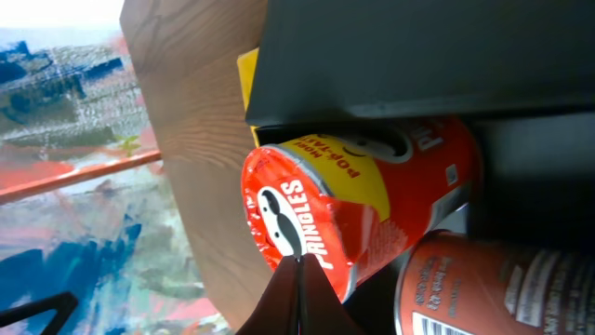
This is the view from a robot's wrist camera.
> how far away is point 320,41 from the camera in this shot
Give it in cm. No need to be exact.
12
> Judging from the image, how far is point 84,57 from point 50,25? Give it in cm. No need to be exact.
10
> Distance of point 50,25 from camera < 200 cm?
yes
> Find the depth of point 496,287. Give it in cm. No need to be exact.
11
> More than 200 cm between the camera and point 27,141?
no
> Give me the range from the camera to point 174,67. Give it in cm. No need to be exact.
50
